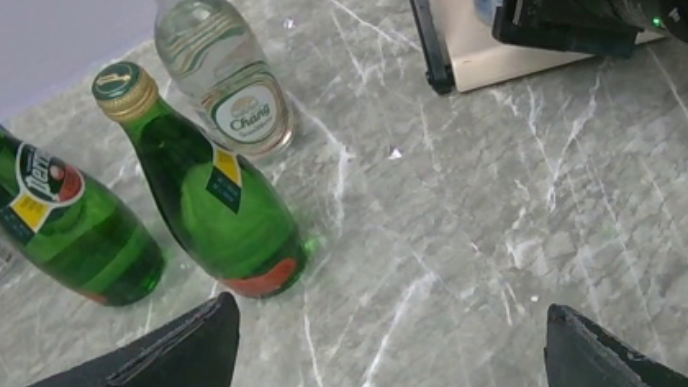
1. I want to know the distance between the gripper fingertips and the green bottle @ x=69, y=227. Tell me briefly.
Looks like 12.7 inches.
